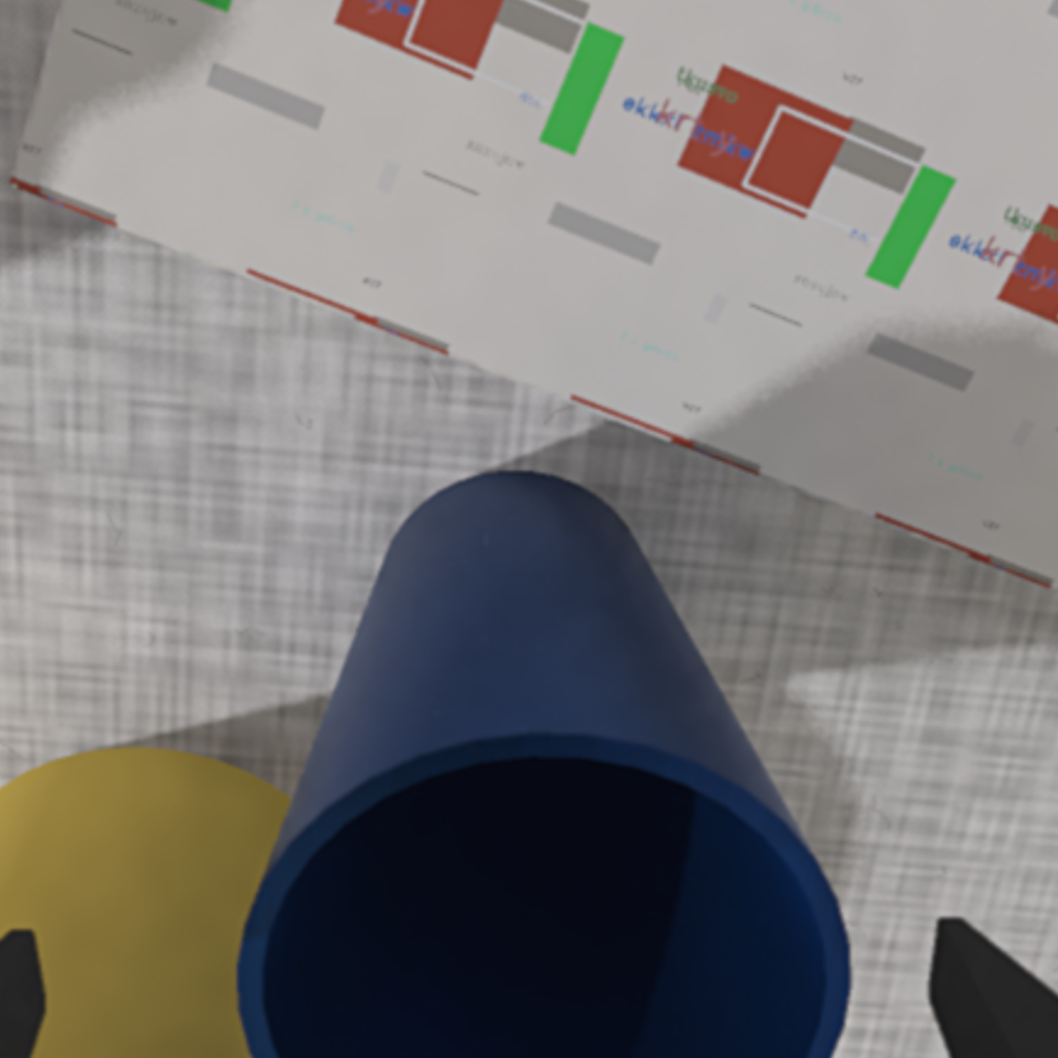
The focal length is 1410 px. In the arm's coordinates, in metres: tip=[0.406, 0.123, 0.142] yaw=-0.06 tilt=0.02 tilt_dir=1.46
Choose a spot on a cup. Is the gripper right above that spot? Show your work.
Cup: at (535, 854)
Spot straight below the gripper: (475, 552)
Error right in the picture ≈ 0.009 m
Error up in the picture ≈ -0.038 m
Picture right, in the arm's axes = (cos(yaw), sin(yaw)) = (cos(-0.06), sin(-0.06)) = (0.998, -0.060)
Picture up, in the arm's axes = (-sin(yaw), cos(yaw)) = (0.060, 0.998)
Move = error right × picture right + error up × picture up = 0.009 × (0.998, -0.060) + (-0.038) × (0.060, 0.998) = (0.007, -0.038) m
Goal = tip + move = (0.406, 0.123) + (0.007, -0.038) = (0.413, 0.085) m
Length of the move = √(0.007² + (-0.038)²) = 0.039 m
Lined up (within 0.02 m)? 0.039 ≥ 0.02, so no
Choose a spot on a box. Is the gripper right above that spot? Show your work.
Box: at (847, 213)
Spot straight below the gripper: (475, 552)
Error right in the picture ≈ 0.055 m
Error up in the picture ≈ 0.066 m
Picture right, in the arm's axes = (cos(yaw), sin(yaw)) = (cos(-0.06), sin(-0.06)) = (0.998, -0.060)
Picture up, in the arm's axes = (-sin(yaw), cos(yaw)) = (0.060, 0.998)
Move = error right × picture right + error up × picture up = 0.055 × (0.998, -0.060) + 0.066 × (0.060, 0.998) = (0.059, 0.063) m
Goal = tip + move = (0.406, 0.123) + (0.059, 0.063) = (0.465, 0.186) m
Length of the move = √(0.059² + 0.063²) = 0.086 m
Lined up (within 0.02 m)? 0.086 ≥ 0.02, so no
